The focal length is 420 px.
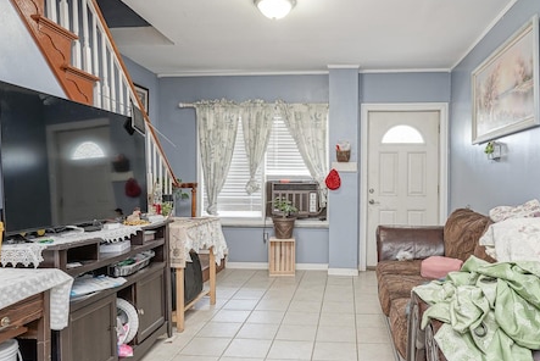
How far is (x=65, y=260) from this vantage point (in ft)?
6.47

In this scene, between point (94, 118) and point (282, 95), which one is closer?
point (94, 118)

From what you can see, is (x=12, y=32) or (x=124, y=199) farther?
(x=124, y=199)

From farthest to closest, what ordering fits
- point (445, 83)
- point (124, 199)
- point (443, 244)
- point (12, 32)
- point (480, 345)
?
1. point (445, 83)
2. point (443, 244)
3. point (124, 199)
4. point (12, 32)
5. point (480, 345)

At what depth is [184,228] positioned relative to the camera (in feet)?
10.6

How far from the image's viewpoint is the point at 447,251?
358 cm

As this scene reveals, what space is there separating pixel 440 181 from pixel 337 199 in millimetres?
1330

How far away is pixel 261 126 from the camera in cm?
552

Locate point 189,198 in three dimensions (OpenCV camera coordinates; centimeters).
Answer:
(-104, 23, 547)

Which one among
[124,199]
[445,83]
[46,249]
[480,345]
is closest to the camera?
[480,345]

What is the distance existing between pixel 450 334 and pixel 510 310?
21 centimetres

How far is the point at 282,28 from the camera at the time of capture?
157 inches

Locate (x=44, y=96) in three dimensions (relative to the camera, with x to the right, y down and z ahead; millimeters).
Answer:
(-1127, -415, 2143)

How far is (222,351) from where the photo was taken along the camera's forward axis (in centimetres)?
291

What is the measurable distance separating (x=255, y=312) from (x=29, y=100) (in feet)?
8.36

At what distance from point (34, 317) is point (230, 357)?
1.44 metres

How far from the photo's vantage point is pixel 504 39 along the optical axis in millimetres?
3449

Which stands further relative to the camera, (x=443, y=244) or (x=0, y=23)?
(x=443, y=244)

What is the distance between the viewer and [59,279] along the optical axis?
71.5 inches

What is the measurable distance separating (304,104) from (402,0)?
7.47ft

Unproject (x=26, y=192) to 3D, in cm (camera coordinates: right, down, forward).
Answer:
(-114, 6, 199)

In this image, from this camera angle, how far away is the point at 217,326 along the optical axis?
343 cm

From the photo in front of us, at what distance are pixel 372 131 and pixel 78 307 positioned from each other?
4.32 m
